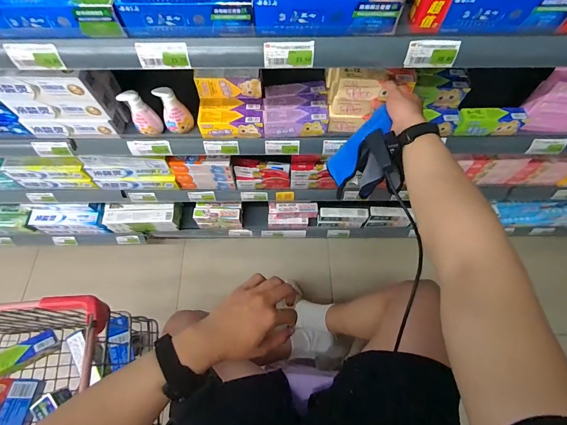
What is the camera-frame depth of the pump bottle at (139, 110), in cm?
65.3
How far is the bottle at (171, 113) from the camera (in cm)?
65.8
